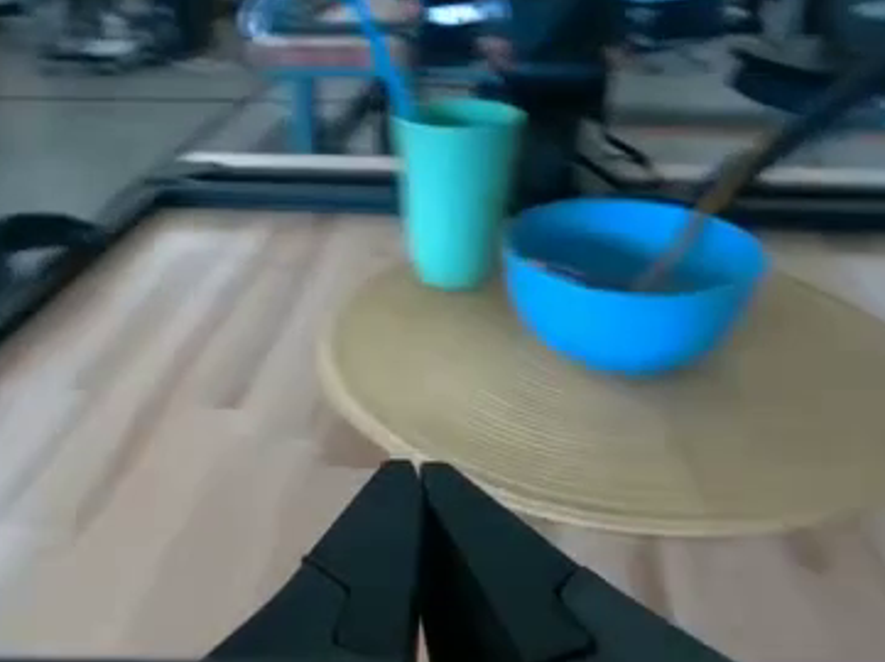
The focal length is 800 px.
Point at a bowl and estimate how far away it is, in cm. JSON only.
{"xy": [636, 334], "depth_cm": 44.3}
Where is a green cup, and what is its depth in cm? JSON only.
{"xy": [457, 143], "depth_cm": 52.7}
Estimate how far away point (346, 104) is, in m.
2.000
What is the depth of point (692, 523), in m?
0.369
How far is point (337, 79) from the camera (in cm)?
189.9
